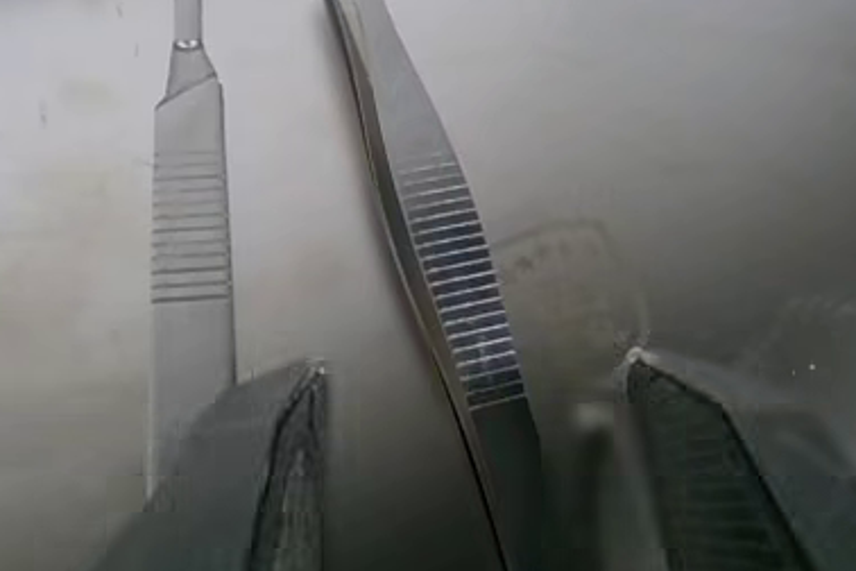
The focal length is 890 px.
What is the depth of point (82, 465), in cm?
10.2
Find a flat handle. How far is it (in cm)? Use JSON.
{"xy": [191, 202], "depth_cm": 12.2}
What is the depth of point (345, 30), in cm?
13.6
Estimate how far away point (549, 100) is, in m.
0.131
